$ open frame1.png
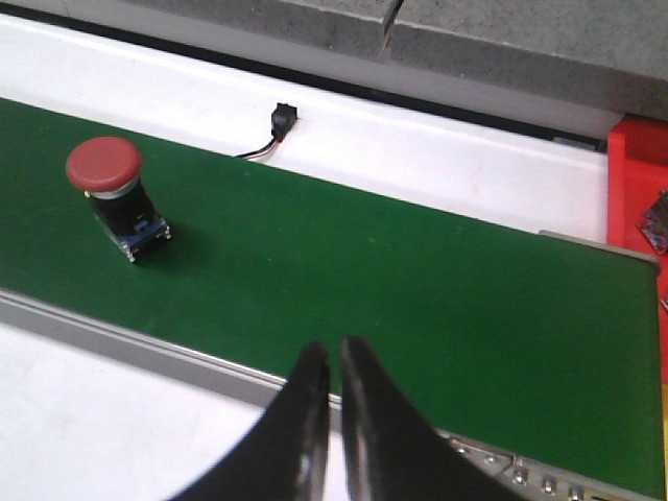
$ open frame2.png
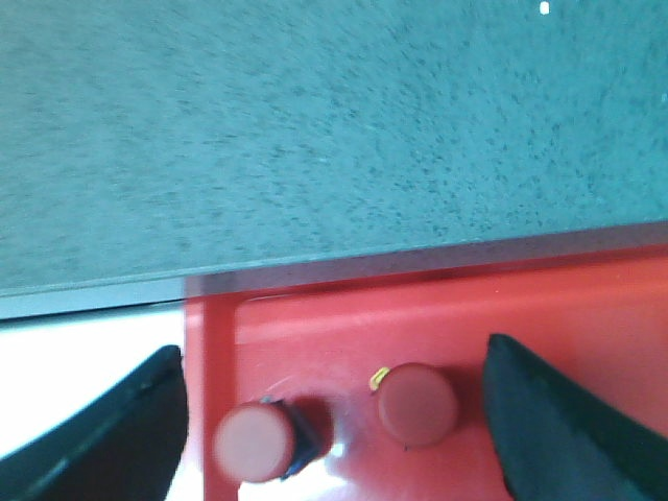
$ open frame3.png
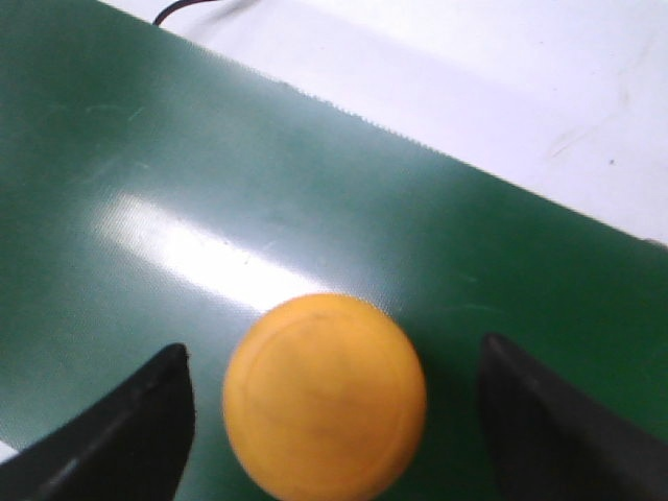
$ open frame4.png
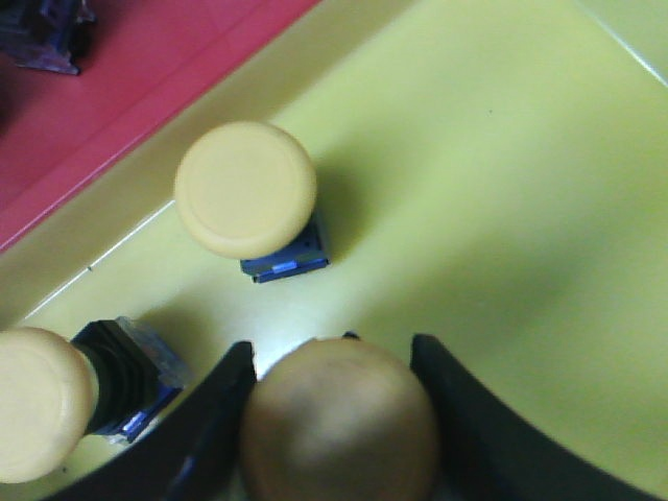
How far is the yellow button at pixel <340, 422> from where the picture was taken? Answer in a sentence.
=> Relative to the camera, the yellow button at pixel <340, 422> sits at a depth of 8.7cm.
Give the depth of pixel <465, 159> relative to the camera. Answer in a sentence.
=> The distance between the lens and pixel <465, 159> is 20.9cm.
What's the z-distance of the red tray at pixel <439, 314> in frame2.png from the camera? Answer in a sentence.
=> Looking through the camera, the red tray at pixel <439, 314> in frame2.png is about 31.5cm away.
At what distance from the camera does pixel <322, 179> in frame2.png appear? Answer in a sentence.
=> The distance between the lens and pixel <322, 179> in frame2.png is 25.9cm.
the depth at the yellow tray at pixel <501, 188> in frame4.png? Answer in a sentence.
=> The camera's distance to the yellow tray at pixel <501, 188> in frame4.png comes out to 20.5cm.
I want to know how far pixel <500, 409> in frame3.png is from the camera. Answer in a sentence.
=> As far as I can tell, pixel <500, 409> in frame3.png is 10.3cm from the camera.
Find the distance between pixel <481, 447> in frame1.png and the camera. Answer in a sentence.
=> The depth of pixel <481, 447> in frame1.png is 26.6cm.
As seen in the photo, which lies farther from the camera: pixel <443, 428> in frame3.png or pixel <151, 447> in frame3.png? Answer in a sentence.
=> Between pixel <443, 428> in frame3.png and pixel <151, 447> in frame3.png, the more distant from the lens is pixel <443, 428> in frame3.png.
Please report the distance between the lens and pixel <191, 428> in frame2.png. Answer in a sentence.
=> The distance between the lens and pixel <191, 428> in frame2.png is 29.3cm.
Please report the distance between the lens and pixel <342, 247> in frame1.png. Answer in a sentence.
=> Along the camera's viewing axis, pixel <342, 247> in frame1.png is 33.3cm out.
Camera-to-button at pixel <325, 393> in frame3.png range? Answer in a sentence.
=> The distance from the camera to the button at pixel <325, 393> in frame3.png is 10.6cm.
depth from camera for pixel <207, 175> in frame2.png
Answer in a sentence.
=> From where the picture was taken, pixel <207, 175> in frame2.png is about 26.8cm away.
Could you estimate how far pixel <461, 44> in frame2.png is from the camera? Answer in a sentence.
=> The z-distance from the camera to pixel <461, 44> in frame2.png is 27.5cm.
